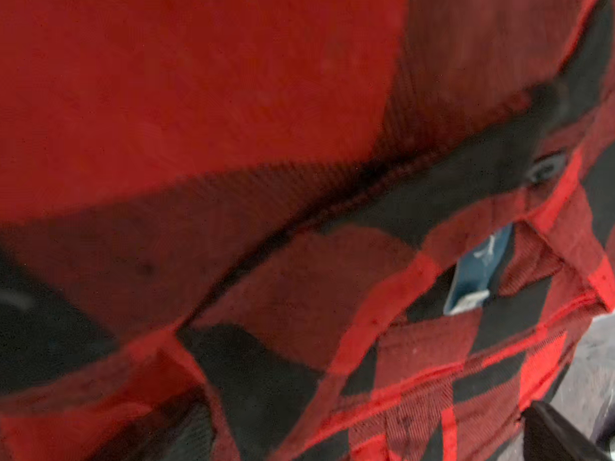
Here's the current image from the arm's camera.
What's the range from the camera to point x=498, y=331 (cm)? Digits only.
11.5
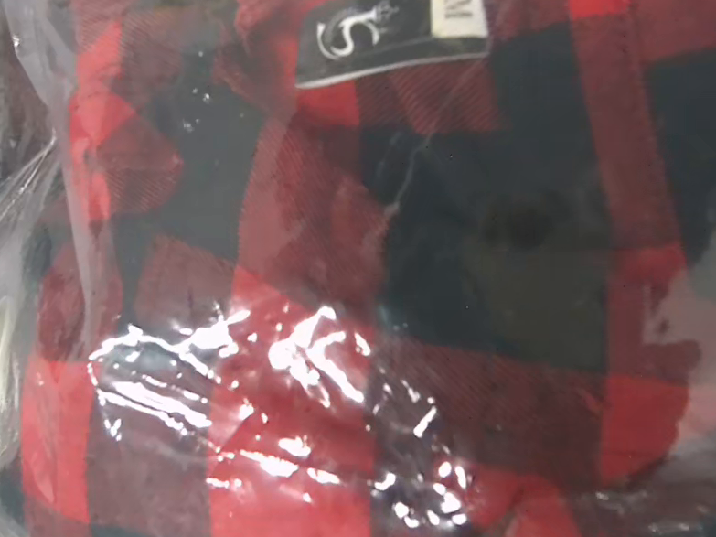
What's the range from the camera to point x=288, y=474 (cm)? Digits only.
14.0
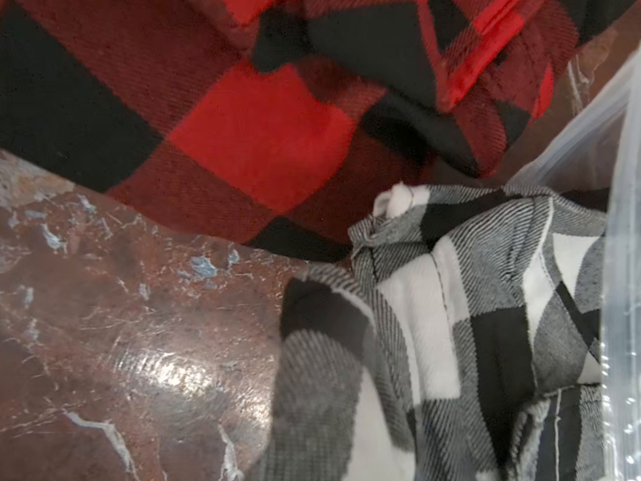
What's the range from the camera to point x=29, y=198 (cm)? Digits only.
18.0
